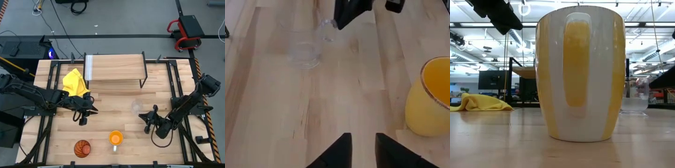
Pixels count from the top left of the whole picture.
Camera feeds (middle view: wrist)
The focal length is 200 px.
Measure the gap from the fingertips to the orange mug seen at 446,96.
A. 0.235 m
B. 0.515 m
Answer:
A. 0.235 m
